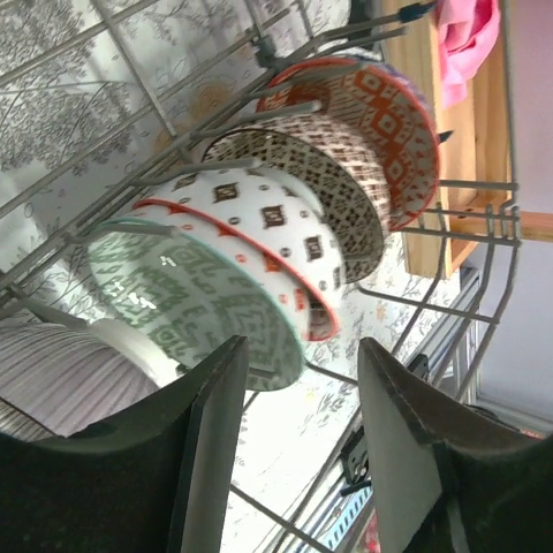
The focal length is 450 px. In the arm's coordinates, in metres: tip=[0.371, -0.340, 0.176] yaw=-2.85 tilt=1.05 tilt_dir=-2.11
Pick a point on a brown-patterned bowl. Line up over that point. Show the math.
Brown-patterned bowl: pixel (317, 149)
Going straight down, the gripper lands at: (101, 279)
Error right in the picture ≈ 0.057 m
Error up in the picture ≈ 0.063 m
Picture right, in the arm's axes = (cos(yaw), sin(yaw)) = (cos(-2.85), sin(-2.85)) = (-0.958, -0.287)
Picture up, in the arm's axes = (-sin(yaw), cos(yaw)) = (0.287, -0.958)
Move = error right × picture right + error up × picture up = 0.057 × (-0.958, -0.287) + 0.063 × (0.287, -0.958) = (-0.037, -0.077) m
Goal = tip + move = (0.371, -0.340) + (-0.037, -0.077) = (0.334, -0.417) m
Length of the move = √((-0.037)² + (-0.077)²) = 0.085 m
Already lined up (within 0.02 m)? 0.085 ≥ 0.02, so no
